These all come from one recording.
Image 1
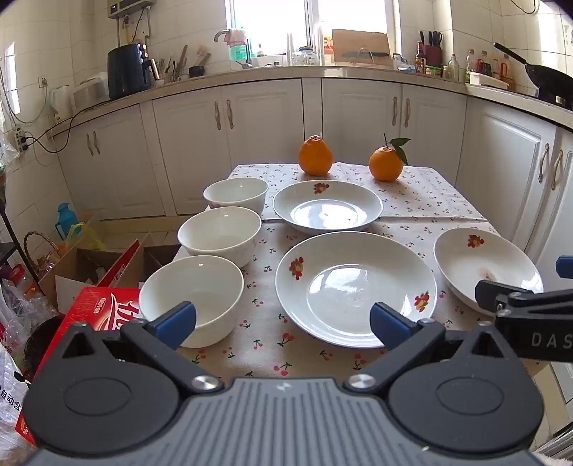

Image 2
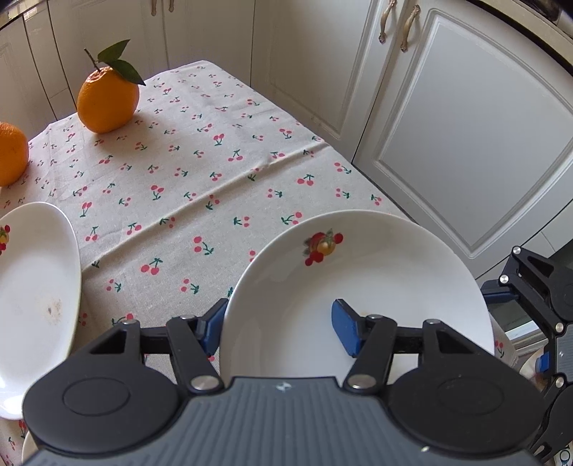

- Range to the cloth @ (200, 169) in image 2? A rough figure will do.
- 24cm
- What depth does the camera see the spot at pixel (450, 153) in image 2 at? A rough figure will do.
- 57cm
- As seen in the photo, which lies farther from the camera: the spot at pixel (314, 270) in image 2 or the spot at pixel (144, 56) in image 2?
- The spot at pixel (144, 56) in image 2
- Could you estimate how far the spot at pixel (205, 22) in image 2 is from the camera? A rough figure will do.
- 71cm
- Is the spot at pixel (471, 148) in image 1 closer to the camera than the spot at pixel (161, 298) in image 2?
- Nope
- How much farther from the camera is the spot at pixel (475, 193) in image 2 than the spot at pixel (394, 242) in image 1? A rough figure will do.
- 24cm
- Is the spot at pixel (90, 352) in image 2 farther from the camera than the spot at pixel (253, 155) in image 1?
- Nope
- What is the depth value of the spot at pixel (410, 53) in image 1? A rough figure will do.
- 124cm
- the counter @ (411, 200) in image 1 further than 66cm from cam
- Nope
